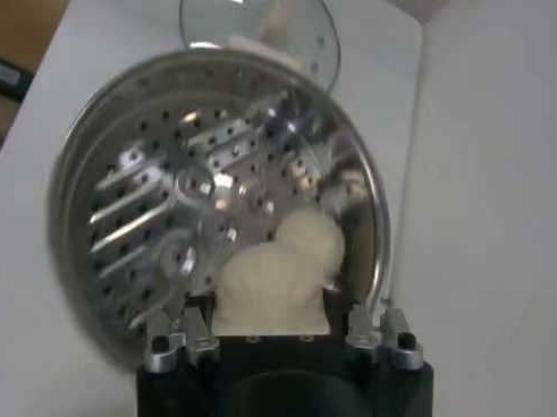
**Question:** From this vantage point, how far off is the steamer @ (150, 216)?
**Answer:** Around 34 cm.

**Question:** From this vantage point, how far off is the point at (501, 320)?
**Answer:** Around 48 cm.

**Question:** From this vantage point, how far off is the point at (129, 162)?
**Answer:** Around 35 cm.

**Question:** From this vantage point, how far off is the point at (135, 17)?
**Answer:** Around 54 cm.

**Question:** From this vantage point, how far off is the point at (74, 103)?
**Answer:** Around 48 cm.

